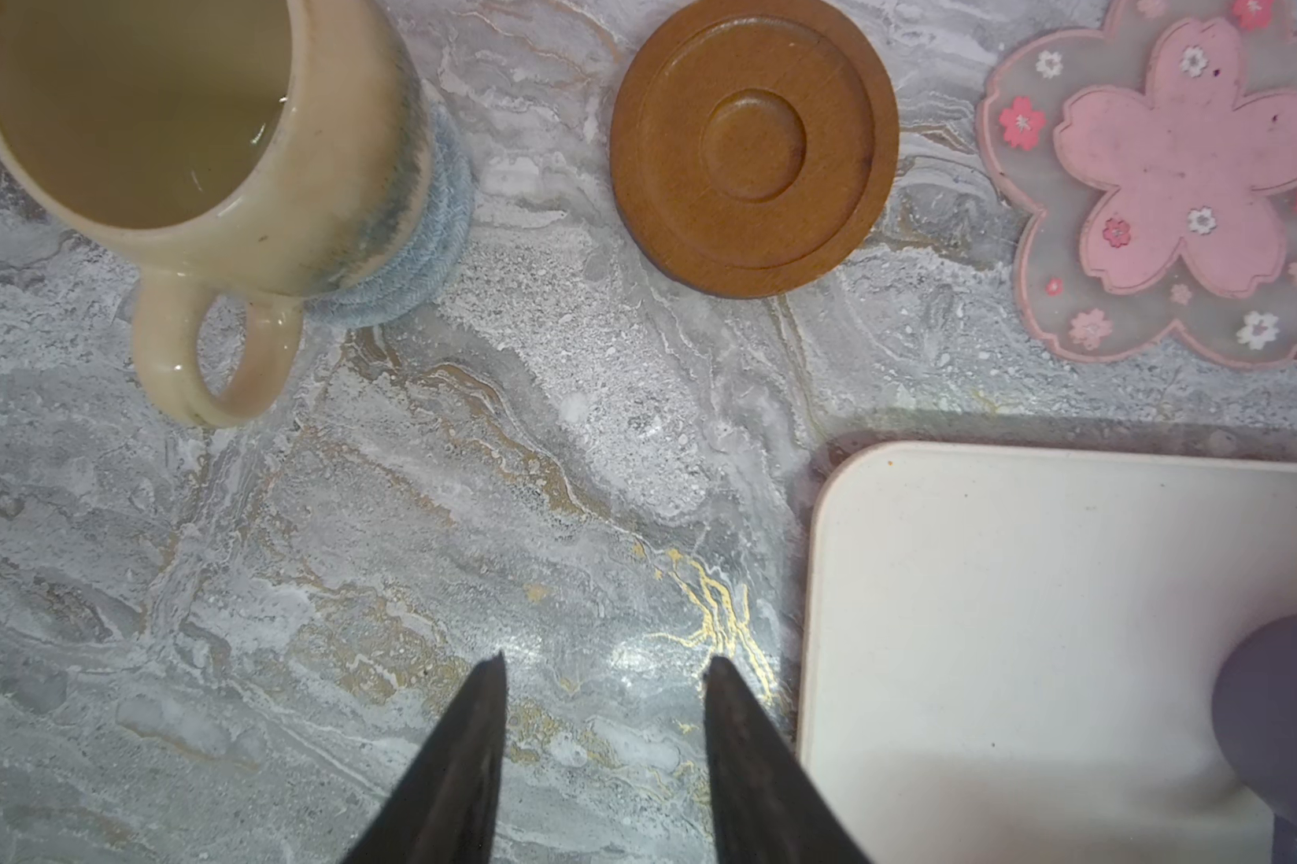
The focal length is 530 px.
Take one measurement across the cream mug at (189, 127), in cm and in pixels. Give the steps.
Actual size ≈ 9.5 cm
Endpoints: (52, 213), (381, 8)
Size in pixels = √((381 - 52)² + (213 - 8)²) = 388 px
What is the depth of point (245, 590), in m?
0.231
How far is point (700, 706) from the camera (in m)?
0.224
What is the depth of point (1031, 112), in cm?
20.6
